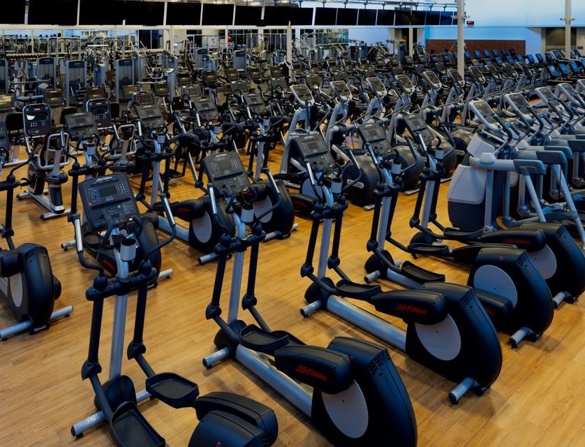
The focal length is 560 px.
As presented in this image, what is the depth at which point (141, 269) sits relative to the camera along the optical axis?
261 cm

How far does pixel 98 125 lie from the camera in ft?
20.1

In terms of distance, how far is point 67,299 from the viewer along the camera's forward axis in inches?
160

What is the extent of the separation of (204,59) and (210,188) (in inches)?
470

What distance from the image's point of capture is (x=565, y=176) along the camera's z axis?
19.0ft

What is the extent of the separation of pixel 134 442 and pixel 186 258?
241 centimetres

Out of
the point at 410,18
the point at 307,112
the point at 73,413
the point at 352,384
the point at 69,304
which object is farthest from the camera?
the point at 410,18

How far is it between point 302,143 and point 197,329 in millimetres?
1496

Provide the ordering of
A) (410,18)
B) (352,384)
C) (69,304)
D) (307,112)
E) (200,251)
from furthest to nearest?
1. (410,18)
2. (307,112)
3. (200,251)
4. (69,304)
5. (352,384)

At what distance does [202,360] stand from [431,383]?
4.29ft

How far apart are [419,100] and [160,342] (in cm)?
754

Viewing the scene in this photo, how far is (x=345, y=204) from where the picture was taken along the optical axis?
3.72 meters

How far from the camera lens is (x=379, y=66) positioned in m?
14.2

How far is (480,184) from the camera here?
4.79m

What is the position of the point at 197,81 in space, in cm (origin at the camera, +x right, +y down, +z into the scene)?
(-211, -315, 1232)

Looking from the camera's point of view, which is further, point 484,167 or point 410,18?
point 410,18

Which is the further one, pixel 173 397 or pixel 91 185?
pixel 91 185

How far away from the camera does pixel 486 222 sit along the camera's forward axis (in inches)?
183

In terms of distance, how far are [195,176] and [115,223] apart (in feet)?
10.4

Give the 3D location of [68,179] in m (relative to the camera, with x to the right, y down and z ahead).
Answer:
(-2.90, -0.57, 7.21)

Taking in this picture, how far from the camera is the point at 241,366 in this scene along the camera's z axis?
10.5 ft

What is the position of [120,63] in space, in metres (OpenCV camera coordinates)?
(-3.56, -3.31, 11.49)
